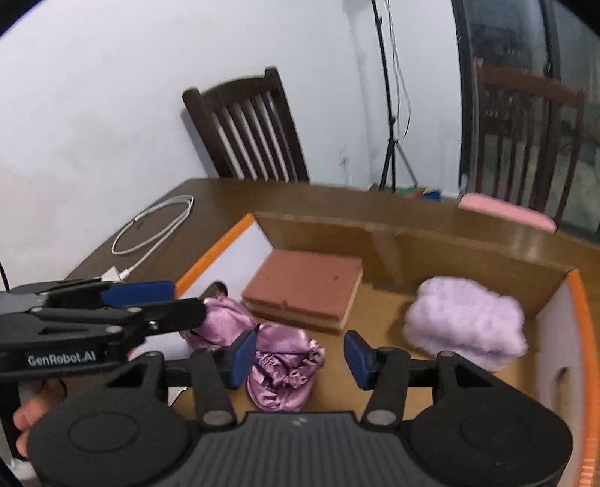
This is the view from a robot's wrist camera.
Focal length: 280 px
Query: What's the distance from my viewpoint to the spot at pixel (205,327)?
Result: 19.1 cm
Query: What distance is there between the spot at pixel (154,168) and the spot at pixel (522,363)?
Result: 76.3 cm
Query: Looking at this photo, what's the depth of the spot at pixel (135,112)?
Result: 48.6 cm
